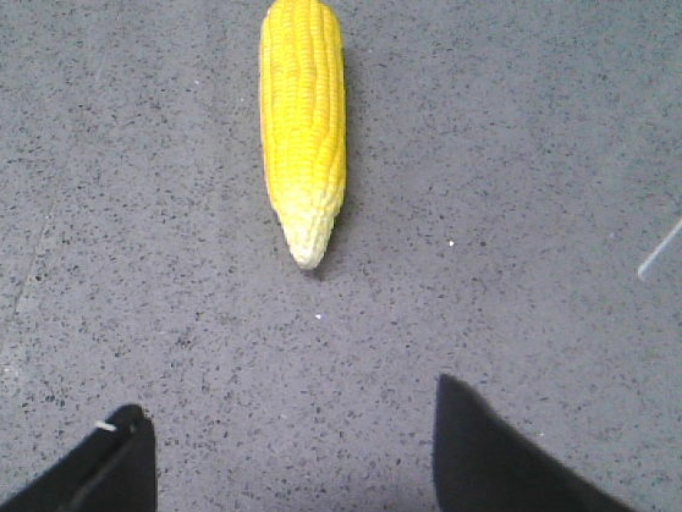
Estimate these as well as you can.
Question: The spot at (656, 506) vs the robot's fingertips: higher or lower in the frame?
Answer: lower

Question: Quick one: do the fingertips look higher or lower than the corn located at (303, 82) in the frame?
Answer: lower

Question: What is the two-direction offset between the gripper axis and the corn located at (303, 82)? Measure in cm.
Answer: right by 0.4cm and up by 5.6cm

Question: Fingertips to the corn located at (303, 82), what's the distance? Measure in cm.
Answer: 25.2cm

